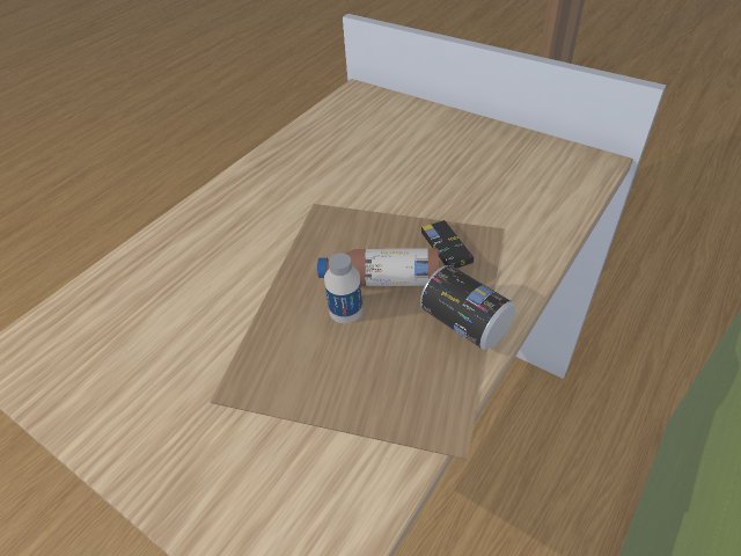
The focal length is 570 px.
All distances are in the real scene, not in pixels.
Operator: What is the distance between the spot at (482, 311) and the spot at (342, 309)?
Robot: 194 mm
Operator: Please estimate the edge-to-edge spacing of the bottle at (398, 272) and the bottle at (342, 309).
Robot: 10 mm
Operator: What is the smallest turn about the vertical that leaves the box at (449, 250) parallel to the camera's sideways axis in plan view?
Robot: 68 deg
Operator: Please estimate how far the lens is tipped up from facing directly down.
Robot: 44 deg
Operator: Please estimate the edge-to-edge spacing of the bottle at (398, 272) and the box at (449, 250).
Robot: 15 mm
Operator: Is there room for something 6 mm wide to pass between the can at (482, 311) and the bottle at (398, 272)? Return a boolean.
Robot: True
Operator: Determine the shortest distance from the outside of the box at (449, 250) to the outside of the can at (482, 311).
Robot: 45 mm
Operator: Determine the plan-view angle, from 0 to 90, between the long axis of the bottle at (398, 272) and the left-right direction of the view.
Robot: 2 deg
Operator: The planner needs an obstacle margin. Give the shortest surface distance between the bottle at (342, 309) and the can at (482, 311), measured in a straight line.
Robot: 84 mm
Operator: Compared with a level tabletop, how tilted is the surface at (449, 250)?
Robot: 0 deg
